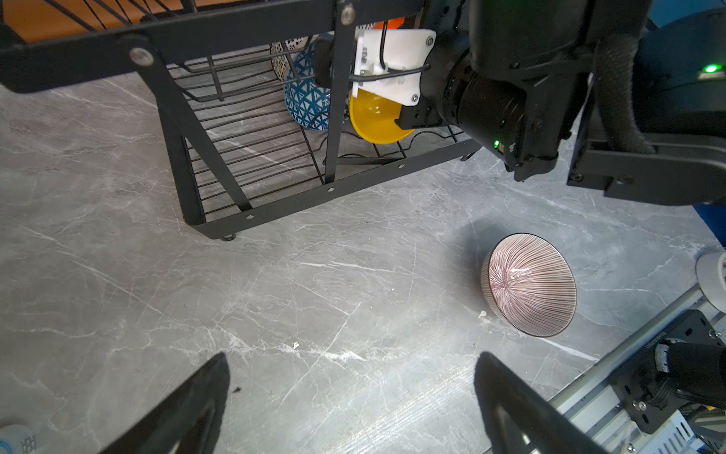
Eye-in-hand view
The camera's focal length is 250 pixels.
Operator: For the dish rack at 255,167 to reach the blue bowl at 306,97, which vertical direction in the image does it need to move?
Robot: Up.
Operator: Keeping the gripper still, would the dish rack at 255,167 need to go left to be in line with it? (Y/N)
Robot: N.
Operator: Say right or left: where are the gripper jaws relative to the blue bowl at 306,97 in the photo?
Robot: Right.
